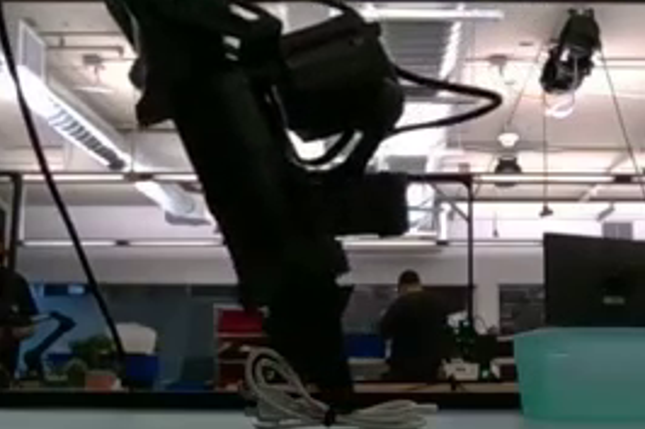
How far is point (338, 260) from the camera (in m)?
0.393
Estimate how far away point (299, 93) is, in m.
0.461
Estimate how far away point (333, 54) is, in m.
0.468
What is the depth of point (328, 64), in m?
0.466
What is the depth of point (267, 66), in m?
0.468
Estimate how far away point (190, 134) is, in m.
0.454
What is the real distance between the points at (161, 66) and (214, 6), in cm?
5.9
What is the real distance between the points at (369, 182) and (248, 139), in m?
0.073
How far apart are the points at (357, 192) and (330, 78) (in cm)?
6.9
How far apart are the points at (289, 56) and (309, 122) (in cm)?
4.1
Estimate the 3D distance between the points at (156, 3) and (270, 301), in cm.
18.3
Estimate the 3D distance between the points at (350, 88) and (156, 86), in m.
0.111
